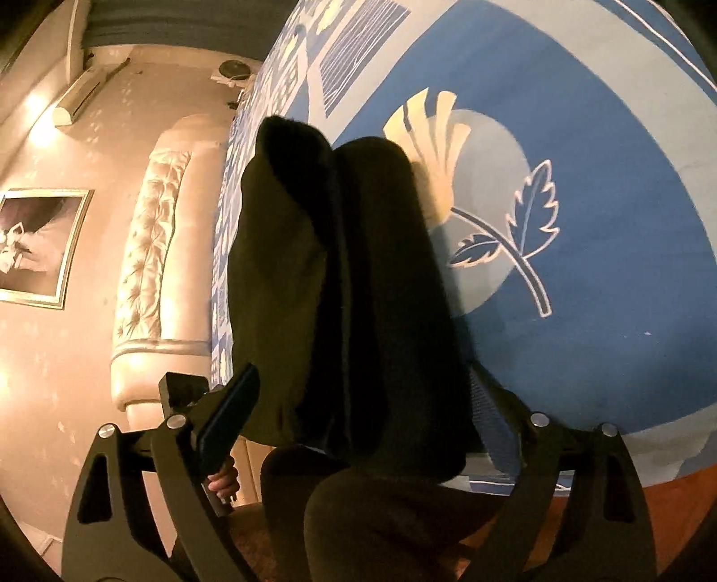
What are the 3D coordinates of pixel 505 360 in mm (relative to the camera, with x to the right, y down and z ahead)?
(57, 27, 94)

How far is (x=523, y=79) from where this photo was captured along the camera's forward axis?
0.080m

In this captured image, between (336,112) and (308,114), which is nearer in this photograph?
(336,112)

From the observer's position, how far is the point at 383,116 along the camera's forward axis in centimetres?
17.0

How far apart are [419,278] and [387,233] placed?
0.080ft

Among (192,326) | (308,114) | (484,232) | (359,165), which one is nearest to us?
(484,232)

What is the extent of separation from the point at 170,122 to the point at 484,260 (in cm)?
252.1

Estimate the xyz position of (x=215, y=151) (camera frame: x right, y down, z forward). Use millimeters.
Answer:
(-893, -870, 1409)

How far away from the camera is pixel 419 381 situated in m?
0.105

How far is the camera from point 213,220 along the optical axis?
1.293 metres

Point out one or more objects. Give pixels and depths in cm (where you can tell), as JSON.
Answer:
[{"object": "bedspread", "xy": [605, 224]}, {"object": "pants", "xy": [341, 287]}, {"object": "tufted cream headboard", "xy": [153, 251], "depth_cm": 113.9}]

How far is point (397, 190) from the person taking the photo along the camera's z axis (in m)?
0.123

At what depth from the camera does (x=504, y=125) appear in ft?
0.307

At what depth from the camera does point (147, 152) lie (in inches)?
55.64

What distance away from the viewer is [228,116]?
1.551 m

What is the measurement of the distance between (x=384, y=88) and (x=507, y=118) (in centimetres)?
11.9

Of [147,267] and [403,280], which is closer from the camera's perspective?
[403,280]

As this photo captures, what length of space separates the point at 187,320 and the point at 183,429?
4.095 feet
